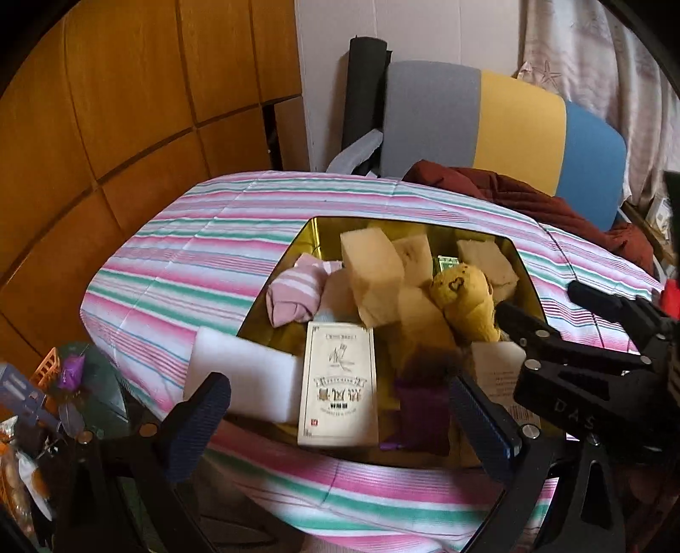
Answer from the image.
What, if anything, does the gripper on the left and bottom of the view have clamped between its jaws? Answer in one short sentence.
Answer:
It has nothing clamped between its jaws.
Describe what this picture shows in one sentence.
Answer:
Black gripper jaws are near a gold tray of foam blocks, a cream box, a yellow plush toy and other items on a striped tablecloth, with a chair and wooden panels behind.
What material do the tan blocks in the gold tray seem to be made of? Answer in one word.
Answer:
Foam
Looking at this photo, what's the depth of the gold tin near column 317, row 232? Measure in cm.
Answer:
About 35.5 centimeters
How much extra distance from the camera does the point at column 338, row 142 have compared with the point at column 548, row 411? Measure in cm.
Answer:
About 119.6 centimeters
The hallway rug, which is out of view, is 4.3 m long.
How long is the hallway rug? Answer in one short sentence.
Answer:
The hallway rug is 4.3 m long.
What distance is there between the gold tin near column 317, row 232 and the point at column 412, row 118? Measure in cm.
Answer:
About 83.1 centimeters
